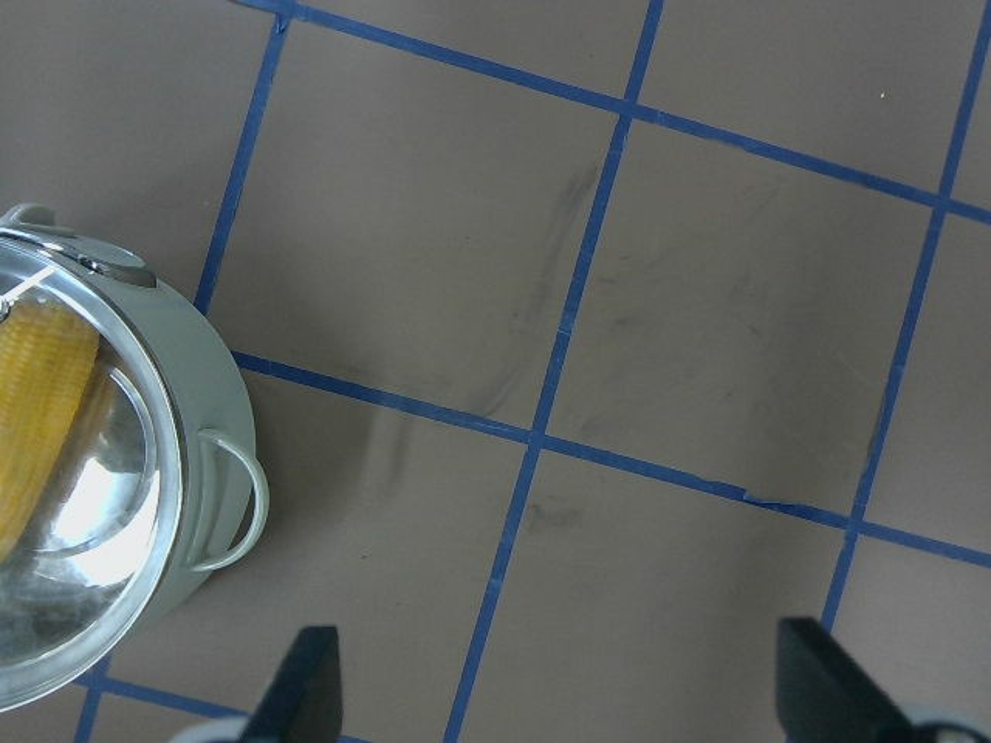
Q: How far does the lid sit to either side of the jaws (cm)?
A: left by 25.9
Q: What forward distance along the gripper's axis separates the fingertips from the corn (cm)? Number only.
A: 23.8
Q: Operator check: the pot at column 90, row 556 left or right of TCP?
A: left
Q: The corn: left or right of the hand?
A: left
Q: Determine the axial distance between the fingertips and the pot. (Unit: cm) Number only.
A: 25.5
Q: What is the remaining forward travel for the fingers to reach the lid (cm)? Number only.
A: 27.1
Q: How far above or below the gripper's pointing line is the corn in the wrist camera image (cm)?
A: up by 5.2
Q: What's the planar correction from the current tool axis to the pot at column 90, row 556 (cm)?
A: left by 25.3 / down by 7.4
